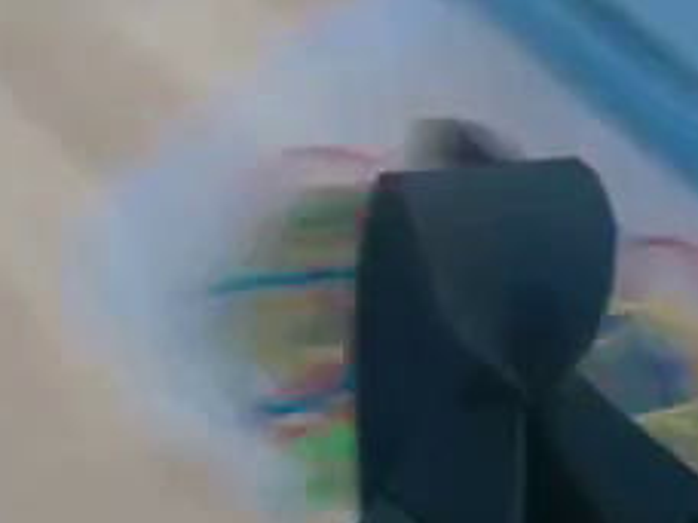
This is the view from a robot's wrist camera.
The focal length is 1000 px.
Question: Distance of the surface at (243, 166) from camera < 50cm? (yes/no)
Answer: yes

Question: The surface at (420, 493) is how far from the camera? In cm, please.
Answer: about 7.6cm

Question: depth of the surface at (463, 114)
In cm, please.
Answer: about 33.5cm

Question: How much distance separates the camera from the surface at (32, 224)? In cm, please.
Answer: about 30.1cm

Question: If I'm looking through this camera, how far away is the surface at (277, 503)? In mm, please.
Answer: about 271mm

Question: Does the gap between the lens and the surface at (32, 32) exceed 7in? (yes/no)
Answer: yes

